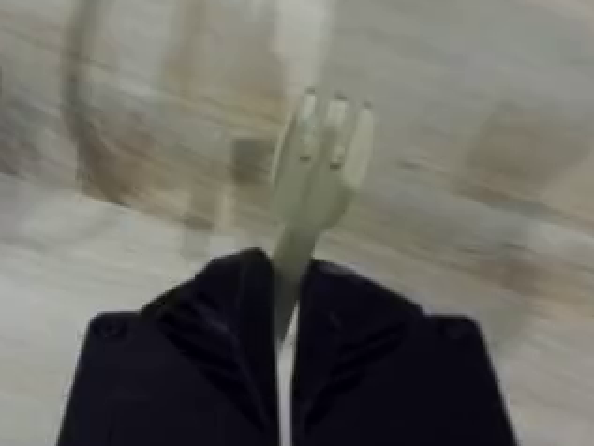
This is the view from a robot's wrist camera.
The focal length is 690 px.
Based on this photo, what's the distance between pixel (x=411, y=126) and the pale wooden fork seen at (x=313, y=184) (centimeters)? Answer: 9.5 cm.
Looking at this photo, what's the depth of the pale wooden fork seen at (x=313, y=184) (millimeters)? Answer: 194 mm.
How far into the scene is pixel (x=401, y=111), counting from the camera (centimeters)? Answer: 27.2 cm.
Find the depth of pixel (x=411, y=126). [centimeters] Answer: 27.5 cm.
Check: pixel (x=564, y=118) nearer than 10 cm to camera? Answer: No.
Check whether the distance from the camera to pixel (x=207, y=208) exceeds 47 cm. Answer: No.
